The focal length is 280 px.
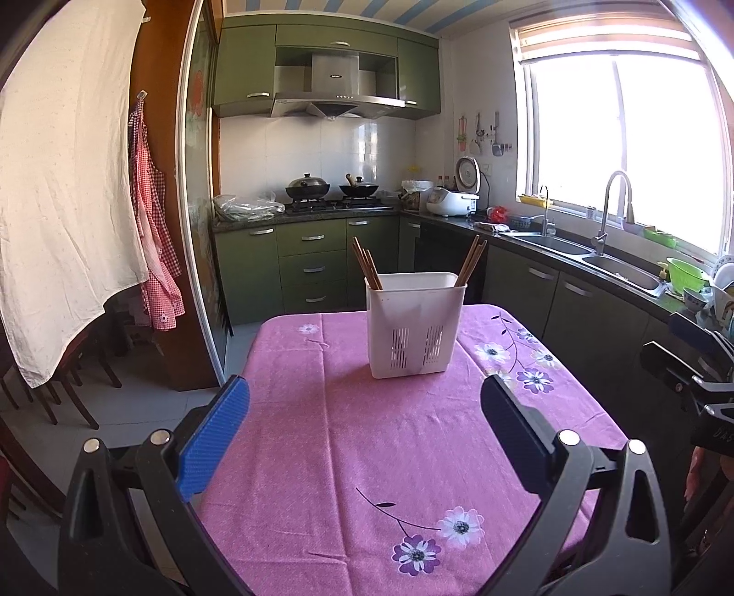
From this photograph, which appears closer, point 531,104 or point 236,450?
point 236,450

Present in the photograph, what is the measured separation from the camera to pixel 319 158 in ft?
6.90

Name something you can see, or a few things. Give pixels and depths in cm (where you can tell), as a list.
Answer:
- white sheet (64,193)
- sink (615,271)
- white slotted utensil holder (415,323): 40.2 cm
- pink flowered cloth (367,449): 31.8 cm

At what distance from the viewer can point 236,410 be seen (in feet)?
0.33

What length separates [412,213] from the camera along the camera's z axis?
180.4 cm

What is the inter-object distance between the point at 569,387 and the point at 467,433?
0.23 metres

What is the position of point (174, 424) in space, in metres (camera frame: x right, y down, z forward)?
(-0.956, 0.624, 1.079)

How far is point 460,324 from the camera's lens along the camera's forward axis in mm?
604

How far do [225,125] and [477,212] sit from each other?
2.01 meters

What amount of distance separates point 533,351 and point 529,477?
20.47 inches

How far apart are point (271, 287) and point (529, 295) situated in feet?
5.07

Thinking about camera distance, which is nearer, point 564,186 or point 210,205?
point 564,186

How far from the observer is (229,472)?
0.27 metres

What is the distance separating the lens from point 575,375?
2.704ft

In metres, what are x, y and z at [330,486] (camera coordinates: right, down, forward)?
(-0.038, 0.209, 0.267)

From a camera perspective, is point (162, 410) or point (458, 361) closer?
point (458, 361)

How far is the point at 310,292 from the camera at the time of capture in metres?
1.96

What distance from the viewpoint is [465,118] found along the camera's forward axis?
174.9cm
